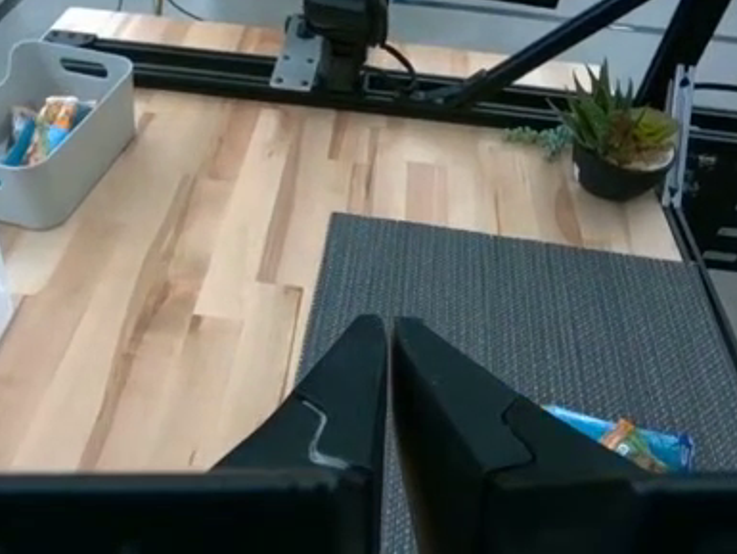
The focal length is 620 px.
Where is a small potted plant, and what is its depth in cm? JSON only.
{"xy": [621, 133], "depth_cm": 61.9}
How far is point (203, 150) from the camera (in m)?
0.674
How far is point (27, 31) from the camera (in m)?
2.465
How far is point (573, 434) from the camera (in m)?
0.065
